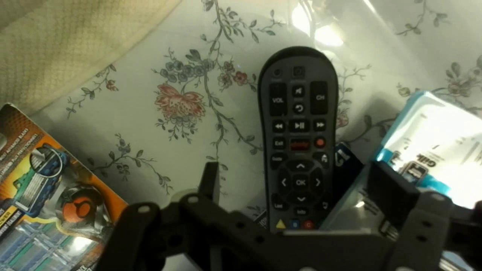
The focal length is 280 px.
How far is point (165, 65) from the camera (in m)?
0.206
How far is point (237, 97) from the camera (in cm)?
20.6
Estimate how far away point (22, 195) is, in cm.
20.8
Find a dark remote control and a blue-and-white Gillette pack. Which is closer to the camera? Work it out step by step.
Dark remote control: pixel (298, 79), depth ≈ 17.6 cm
Blue-and-white Gillette pack: pixel (430, 146), depth ≈ 15.5 cm
Comparison: 15.5 < 17.6
Answer: blue-and-white Gillette pack
